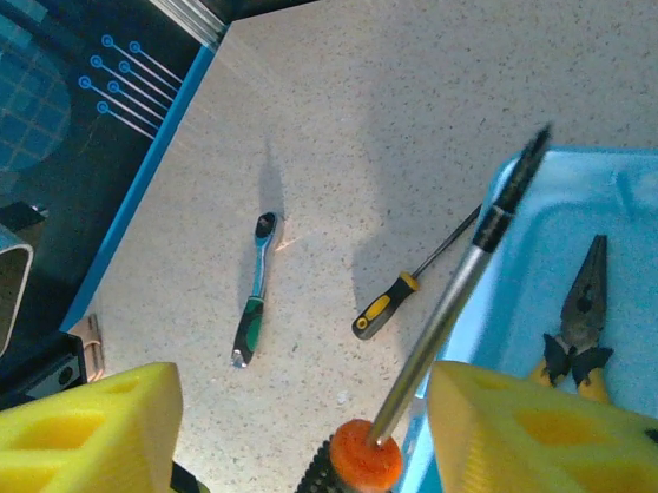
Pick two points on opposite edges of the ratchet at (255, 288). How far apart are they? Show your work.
True span ≈ 14.8 cm
Opposite edges: (241, 367), (270, 213)
Apparent span = sqrt((270 - 241)^2 + (367 - 213)^2) = 157 px
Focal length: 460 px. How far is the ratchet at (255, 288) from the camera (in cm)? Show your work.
Distance = focal length * true span / apparent span = 460 * 14.8 / 157 = 43.4 cm
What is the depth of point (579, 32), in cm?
34.4
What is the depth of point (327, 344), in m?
0.374
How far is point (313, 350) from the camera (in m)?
0.381
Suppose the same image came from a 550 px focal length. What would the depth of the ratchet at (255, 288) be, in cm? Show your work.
Distance = focal length * true span / apparent span = 550 * 14.8 / 157 = 51.8 cm
